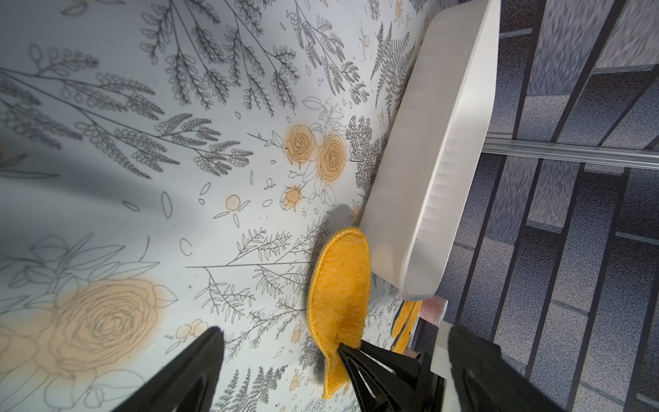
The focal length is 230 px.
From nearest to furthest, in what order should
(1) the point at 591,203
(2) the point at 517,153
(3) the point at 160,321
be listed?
(3) the point at 160,321
(1) the point at 591,203
(2) the point at 517,153

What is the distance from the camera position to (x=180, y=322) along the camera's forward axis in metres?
0.134

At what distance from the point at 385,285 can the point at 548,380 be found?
0.568 m

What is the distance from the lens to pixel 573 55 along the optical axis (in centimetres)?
43.5

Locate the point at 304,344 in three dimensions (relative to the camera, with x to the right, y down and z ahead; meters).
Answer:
(-0.030, 0.138, 0.243)

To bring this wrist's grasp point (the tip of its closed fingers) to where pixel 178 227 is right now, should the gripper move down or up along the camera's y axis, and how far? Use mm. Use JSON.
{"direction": "up", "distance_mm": 39}

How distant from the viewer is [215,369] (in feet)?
0.304

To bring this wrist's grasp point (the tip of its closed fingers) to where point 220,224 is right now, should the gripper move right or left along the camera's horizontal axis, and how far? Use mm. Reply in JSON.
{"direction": "left", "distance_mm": 68}

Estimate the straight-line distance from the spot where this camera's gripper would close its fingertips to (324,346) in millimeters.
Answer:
167

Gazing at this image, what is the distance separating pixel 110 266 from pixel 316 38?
0.175 m

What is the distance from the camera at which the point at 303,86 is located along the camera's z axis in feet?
0.546

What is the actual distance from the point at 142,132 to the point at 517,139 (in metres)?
0.923

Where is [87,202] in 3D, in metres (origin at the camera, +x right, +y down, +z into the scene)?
(-0.099, -0.001, 0.094)

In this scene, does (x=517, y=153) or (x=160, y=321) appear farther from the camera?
(x=517, y=153)

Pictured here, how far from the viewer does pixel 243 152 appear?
0.465 feet

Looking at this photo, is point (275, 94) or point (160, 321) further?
point (275, 94)

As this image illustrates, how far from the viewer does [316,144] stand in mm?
191

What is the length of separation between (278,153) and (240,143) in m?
0.029

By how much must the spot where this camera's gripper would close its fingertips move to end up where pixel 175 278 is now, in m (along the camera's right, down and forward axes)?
(-0.086, -0.013, 0.032)

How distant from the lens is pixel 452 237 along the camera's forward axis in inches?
16.14

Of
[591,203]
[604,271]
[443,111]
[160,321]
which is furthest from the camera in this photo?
[591,203]

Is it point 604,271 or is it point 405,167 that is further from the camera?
point 604,271

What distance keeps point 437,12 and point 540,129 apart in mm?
549

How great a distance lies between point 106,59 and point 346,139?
16.6 centimetres

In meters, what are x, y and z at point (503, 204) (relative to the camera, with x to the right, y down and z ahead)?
(0.540, -0.002, 0.733)

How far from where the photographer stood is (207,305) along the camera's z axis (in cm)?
14.5

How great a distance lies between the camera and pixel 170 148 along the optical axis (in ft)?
0.367
